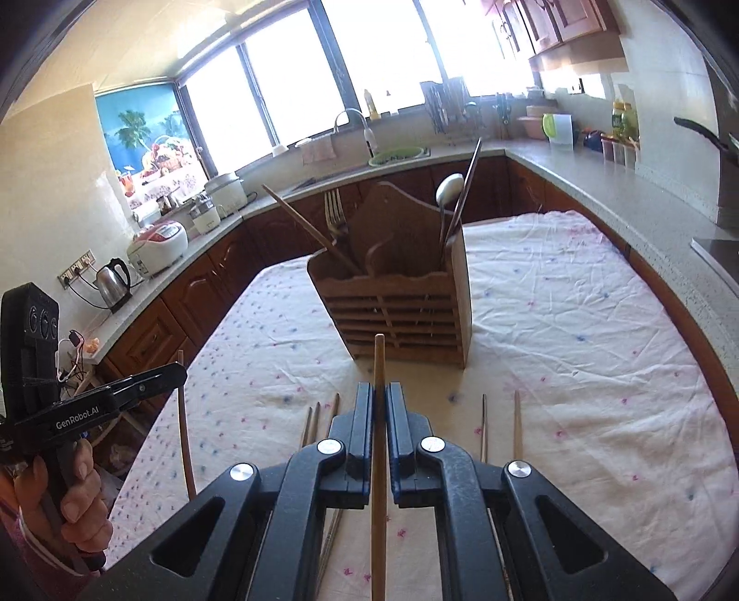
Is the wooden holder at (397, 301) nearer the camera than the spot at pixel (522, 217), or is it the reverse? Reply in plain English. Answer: In this photo, of the wooden holder at (397, 301) and the spot at pixel (522, 217), the one closer to the camera is the wooden holder at (397, 301).
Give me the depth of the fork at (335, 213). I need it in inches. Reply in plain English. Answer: In camera coordinates, the fork at (335, 213) has a depth of 12.1 inches.
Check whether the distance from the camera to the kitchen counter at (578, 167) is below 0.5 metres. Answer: nope
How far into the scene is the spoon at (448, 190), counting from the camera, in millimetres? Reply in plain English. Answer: The camera sees the spoon at (448, 190) at a depth of 246 millimetres.
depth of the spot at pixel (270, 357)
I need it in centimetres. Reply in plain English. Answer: The z-distance from the camera to the spot at pixel (270, 357) is 40.3 centimetres.
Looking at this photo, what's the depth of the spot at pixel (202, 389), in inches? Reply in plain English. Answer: The camera is separated from the spot at pixel (202, 389) by 15.3 inches.
